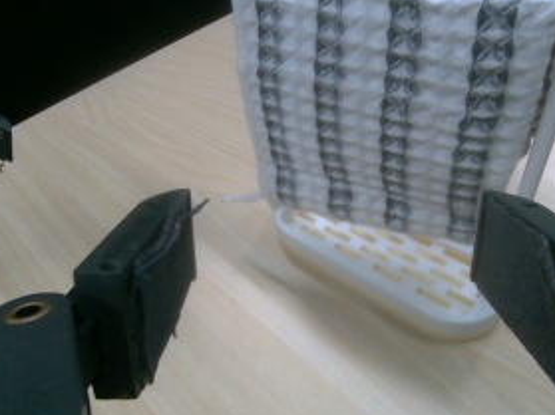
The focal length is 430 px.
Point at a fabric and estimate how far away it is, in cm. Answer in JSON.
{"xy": [394, 48], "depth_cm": 17.1}
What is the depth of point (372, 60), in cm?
17.9
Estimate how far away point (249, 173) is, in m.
0.390
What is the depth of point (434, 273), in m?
0.277
